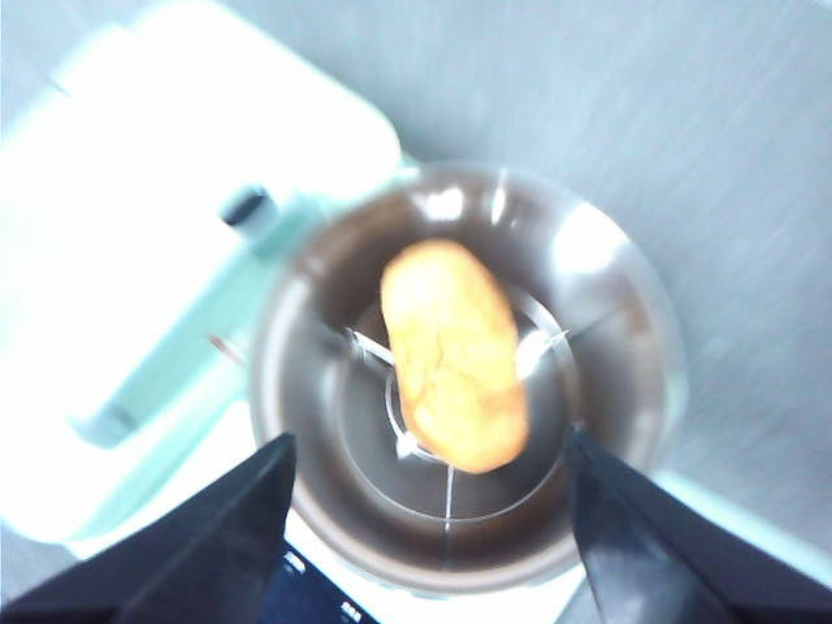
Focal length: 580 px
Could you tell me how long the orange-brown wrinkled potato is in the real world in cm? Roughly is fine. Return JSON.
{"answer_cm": 9}

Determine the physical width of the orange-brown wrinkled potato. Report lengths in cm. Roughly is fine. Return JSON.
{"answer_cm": 5}

